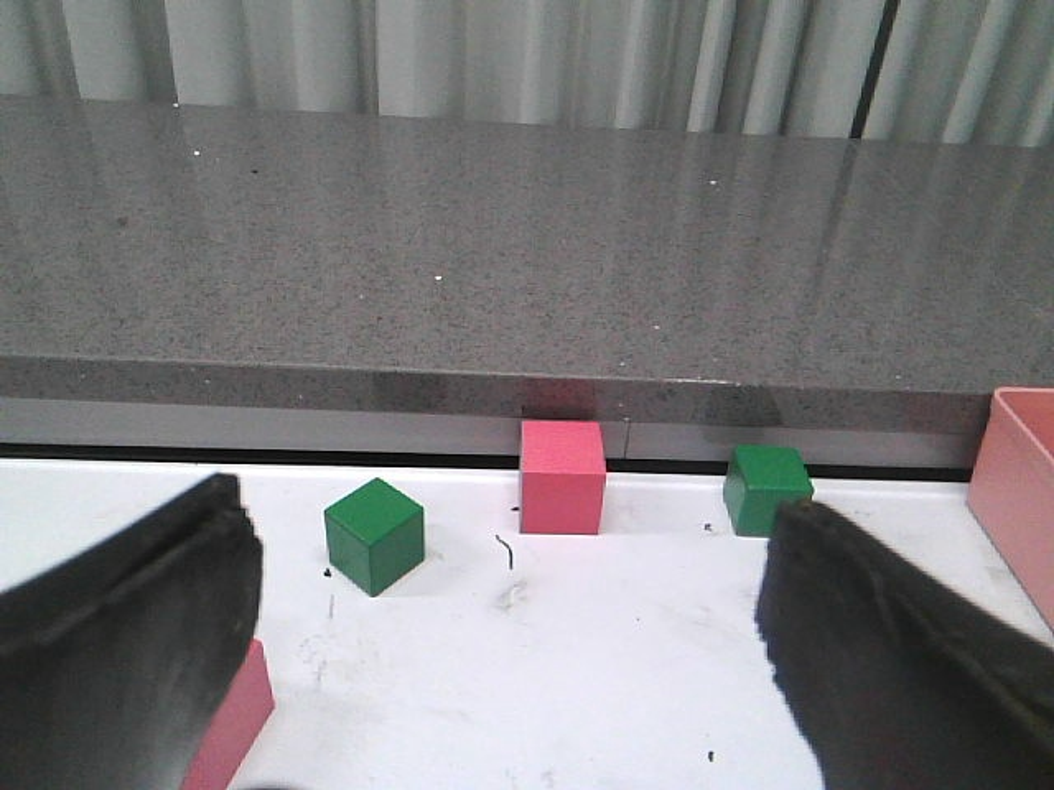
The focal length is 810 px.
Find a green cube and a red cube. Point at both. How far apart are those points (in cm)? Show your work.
Green cube: at (374, 535), depth ≈ 52.2 cm
Red cube: at (560, 478), depth ≈ 56.6 cm
Gap in the image plane ≈ 12.6 cm
Depth gap = 56.6 - 52.2 = 4.4 cm
Distance = √(gap in the image plane² + depth gap²) = √(12.6² + 4.4²) = 13.3 cm
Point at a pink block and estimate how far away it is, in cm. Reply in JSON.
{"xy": [229, 724], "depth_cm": 42.0}
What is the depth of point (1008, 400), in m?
0.599
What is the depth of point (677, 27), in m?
1.097
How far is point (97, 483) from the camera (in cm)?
62.0
